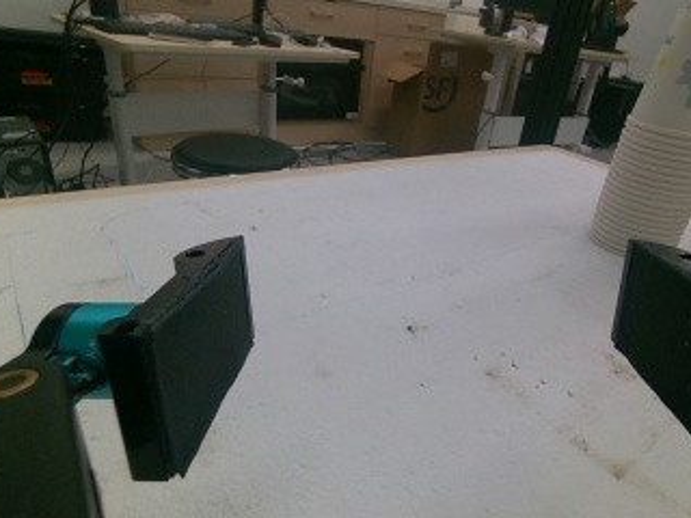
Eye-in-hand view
Is point (417, 221) in excess of 60 centimeters from the lens? Answer yes or no. No.
Tell me how far into the scene point (20, 63) sits, measured from the camera. Use centimetres. Tell me briefly. From the lens, point (20, 63) is about 232.3 centimeters away.
Which has the larger distance to the camera, point (353, 290) or point (316, 344)? Answer in a sentence. Depth comparison of point (353, 290) and point (316, 344): the farther is point (353, 290).
Can you measure point (1, 285) to point (353, 290)? Use centimetres. Answer in a sentence. Measured in 3D, the distance from point (1, 285) to point (353, 290) is 19.2 centimeters.
In this picture, how far from the camera is point (551, 102)? Use centimetres. Tell me briefly. The scene depth at point (551, 102) is 143.8 centimeters.
